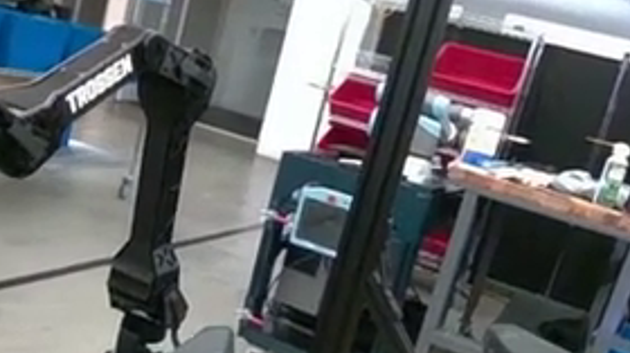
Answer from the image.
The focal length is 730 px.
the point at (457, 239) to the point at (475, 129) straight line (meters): 0.40
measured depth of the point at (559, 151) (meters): 3.71
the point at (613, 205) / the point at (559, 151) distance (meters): 1.30
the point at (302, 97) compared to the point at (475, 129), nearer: point at (475, 129)
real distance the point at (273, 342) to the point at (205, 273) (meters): 1.01
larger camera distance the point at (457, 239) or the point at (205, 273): point at (205, 273)
